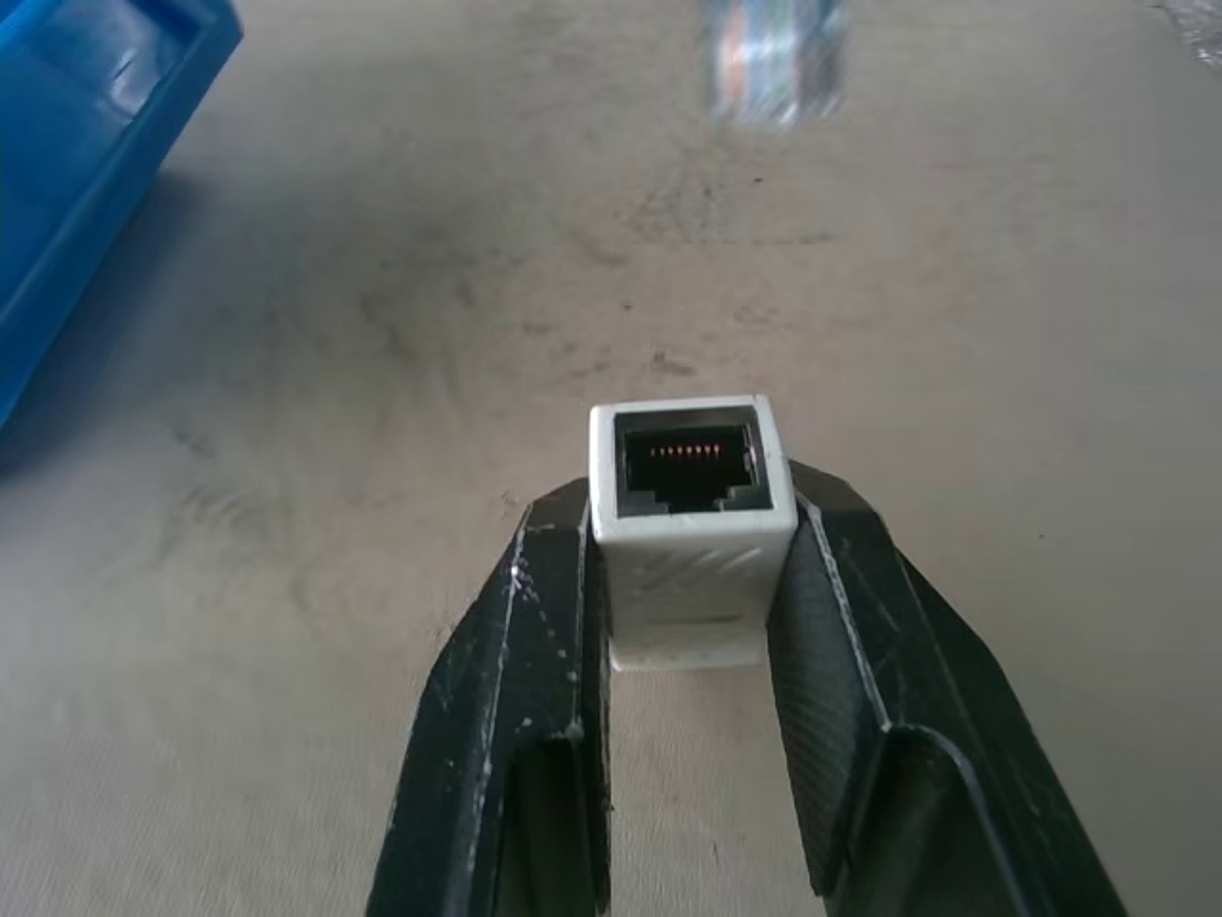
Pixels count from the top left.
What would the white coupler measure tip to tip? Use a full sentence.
Measured along its longest side, the white coupler is about 3.2cm.
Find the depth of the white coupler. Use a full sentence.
The camera depth at the white coupler is 8.1cm.
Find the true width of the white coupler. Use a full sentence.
To grasp the white coupler, the gripper must open about 2.1cm.
